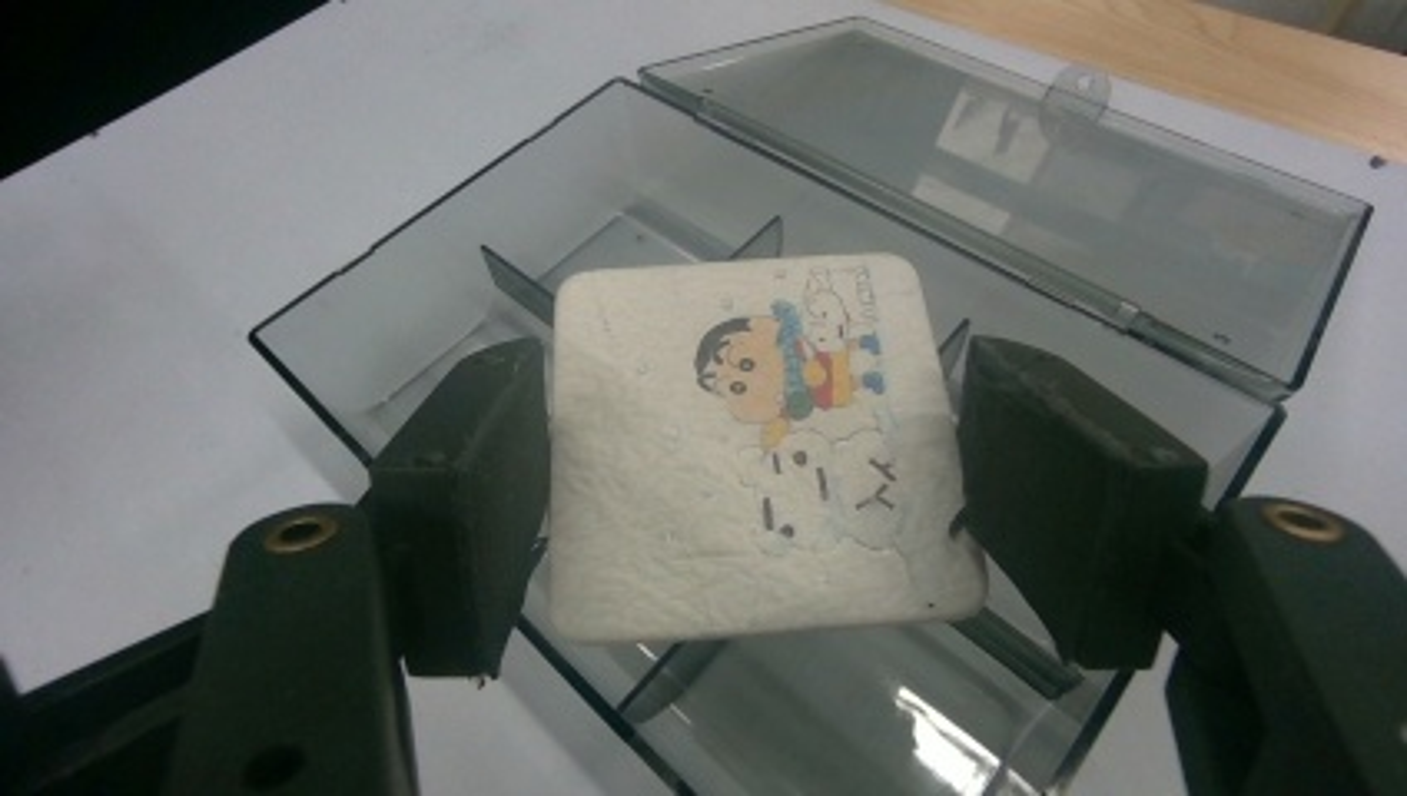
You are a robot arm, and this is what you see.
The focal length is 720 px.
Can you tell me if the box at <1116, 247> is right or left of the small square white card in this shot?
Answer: Right.
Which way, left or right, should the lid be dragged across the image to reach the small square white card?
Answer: Left.
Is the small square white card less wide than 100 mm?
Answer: Yes.
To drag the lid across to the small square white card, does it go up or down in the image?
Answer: Down.
